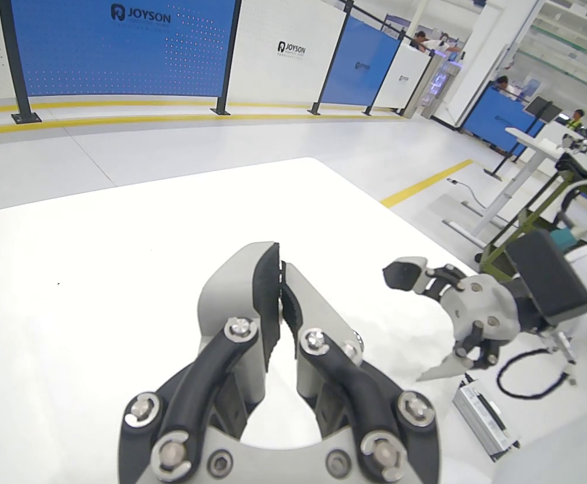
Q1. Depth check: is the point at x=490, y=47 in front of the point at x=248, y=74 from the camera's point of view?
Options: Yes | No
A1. No

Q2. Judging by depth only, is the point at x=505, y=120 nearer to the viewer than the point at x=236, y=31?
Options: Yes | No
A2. No

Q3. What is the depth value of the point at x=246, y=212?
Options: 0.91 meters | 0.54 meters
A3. 0.54 meters

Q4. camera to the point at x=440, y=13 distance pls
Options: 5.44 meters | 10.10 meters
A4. 5.44 meters

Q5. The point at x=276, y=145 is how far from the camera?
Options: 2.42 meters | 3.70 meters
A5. 2.42 meters

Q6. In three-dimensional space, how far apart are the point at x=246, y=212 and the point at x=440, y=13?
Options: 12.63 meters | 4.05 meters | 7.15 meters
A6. 7.15 meters

